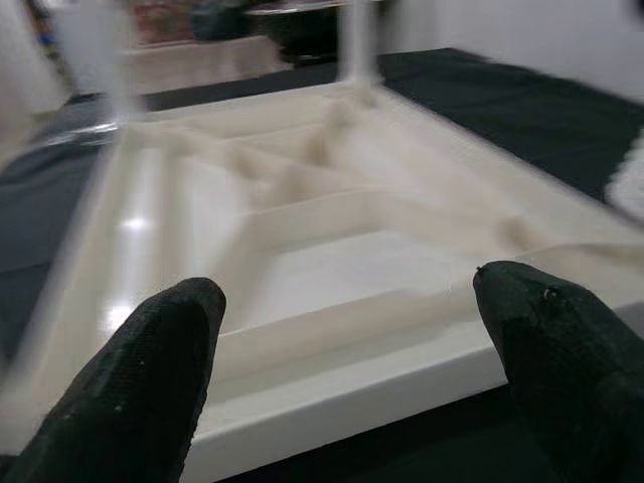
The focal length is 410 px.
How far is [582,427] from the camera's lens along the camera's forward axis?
0.213 ft

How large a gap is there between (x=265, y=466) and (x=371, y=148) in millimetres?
308

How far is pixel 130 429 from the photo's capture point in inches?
2.38

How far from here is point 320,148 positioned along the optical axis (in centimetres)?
40.1

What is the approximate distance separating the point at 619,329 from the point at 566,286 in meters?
0.012

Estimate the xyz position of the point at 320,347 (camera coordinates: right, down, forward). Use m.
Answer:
(-0.003, 0.052, 0.201)

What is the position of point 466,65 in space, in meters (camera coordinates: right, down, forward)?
(0.273, -0.340, 0.807)

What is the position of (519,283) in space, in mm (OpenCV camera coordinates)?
(39, 9, 84)

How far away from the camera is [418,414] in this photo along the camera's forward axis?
193 mm

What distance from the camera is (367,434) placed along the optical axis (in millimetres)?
189

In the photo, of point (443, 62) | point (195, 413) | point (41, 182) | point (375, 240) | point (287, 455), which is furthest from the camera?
point (443, 62)

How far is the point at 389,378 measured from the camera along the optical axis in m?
0.183

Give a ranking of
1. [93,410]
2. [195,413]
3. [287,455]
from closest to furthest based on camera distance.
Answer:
[93,410] → [195,413] → [287,455]

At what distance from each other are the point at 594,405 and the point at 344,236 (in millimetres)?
248

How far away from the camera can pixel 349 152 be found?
0.411m

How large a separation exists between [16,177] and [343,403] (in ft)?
1.706

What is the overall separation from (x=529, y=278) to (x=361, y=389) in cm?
11.4

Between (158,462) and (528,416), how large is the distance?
0.066 m

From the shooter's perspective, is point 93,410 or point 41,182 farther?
point 41,182

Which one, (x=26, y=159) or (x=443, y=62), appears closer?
(x=26, y=159)

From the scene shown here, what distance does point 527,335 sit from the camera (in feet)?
0.253

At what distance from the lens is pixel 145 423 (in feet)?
0.208

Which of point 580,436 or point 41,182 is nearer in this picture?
point 580,436
